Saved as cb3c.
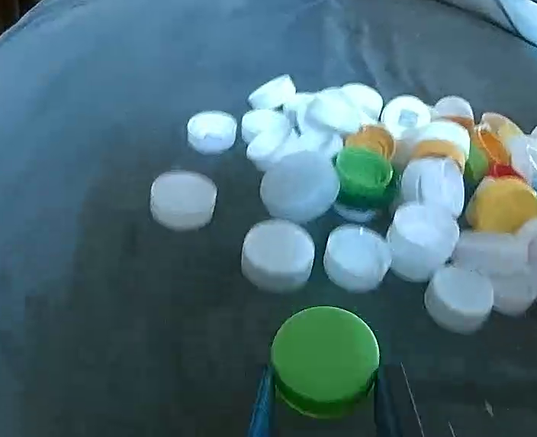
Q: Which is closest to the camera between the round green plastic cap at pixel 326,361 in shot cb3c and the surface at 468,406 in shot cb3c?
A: The round green plastic cap at pixel 326,361 in shot cb3c.
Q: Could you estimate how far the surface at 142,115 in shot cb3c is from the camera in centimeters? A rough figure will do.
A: Approx. 29 centimetres.
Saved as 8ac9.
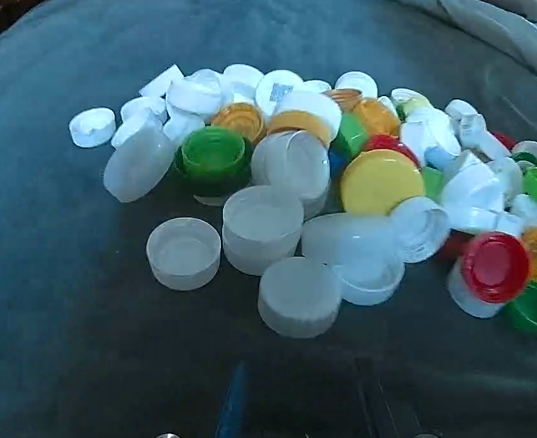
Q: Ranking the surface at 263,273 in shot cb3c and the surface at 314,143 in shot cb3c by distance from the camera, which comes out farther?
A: The surface at 314,143 in shot cb3c.
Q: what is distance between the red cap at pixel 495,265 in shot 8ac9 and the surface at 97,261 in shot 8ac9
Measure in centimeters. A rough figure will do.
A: Approx. 17 centimetres.
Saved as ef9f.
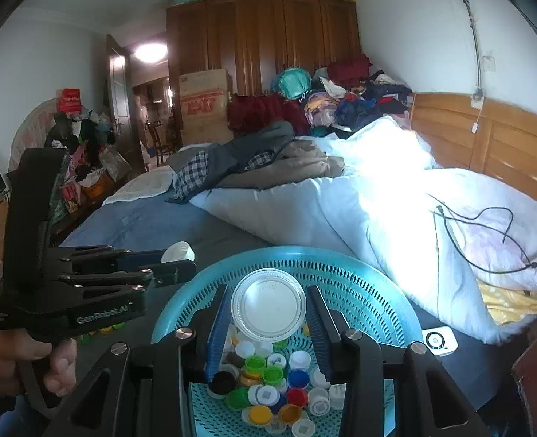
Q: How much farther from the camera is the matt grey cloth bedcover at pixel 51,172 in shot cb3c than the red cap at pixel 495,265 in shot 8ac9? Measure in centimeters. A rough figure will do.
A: 10 centimetres.
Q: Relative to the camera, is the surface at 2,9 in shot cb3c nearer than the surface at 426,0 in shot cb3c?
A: No.
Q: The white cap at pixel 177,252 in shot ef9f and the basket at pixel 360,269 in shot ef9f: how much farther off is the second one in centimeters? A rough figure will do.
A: Approx. 15 centimetres.
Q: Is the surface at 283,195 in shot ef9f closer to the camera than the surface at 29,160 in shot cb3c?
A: No.
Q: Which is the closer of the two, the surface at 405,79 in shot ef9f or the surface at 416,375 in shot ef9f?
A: The surface at 416,375 in shot ef9f.
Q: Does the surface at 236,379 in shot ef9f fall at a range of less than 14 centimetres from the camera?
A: No.
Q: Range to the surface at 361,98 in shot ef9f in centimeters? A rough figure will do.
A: Approx. 141 centimetres.
